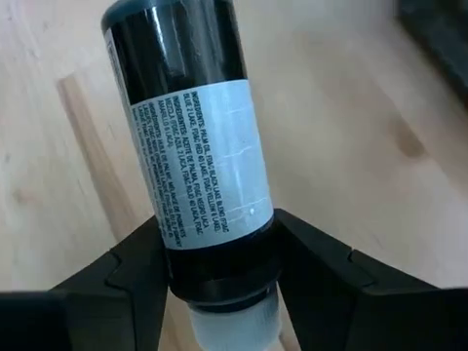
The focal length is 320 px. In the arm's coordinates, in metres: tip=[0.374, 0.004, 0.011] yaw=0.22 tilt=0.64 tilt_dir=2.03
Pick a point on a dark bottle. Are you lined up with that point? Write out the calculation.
Dark bottle: at (190, 127)
Where the gripper would land, going straight down: (228, 226)
Offset right in the picture ≈ -0.005 m
Offset up in the picture ≈ 0.020 m
Picture right, in the arm's axes = (cos(yaw), sin(yaw)) = (cos(0.22), sin(0.22)) = (0.976, 0.218)
Picture up, in the arm's axes = (-sin(yaw), cos(yaw)) = (-0.218, 0.976)
Move = offset right × picture right + offset up × picture up = -0.005 × (0.976, 0.218) + 0.020 × (-0.218, 0.976) = (-0.009, 0.018) m
New position = tip + move = (0.374, 0.004) + (-0.009, 0.018) = (0.365, 0.022) m
Length of the move = √((-0.009)² + 0.018²) = 0.02012 m
Lined up (within 0.02 m)? 0.02012 ≥ 0.02, so no
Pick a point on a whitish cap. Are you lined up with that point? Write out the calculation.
Whitish cap: at (222, 327)
Where the gripper would land, going straight down: (228, 226)
Offset right in the picture ≈ -0.001 m
Offset up in the picture ≈ -0.028 m
Picture right, in the arm's axes = (cos(yaw), sin(yaw)) = (cos(0.22), sin(0.22)) = (0.976, 0.218)
Picture up, in the arm's axes = (-sin(yaw), cos(yaw)) = (-0.218, 0.976)
Move = offset right × picture right + offset up × picture up = -0.001 × (0.976, 0.218) + (-0.028) × (-0.218, 0.976) = (0.005, -0.028) m
New position = tip + move = (0.374, 0.004) + (0.005, -0.028) = (0.379, -0.024) m
Length of the move = √(0.005² + (-0.028)²) = 0.028 m
Lined up (within 0.02 m)? 0.028 ≥ 0.02, so no
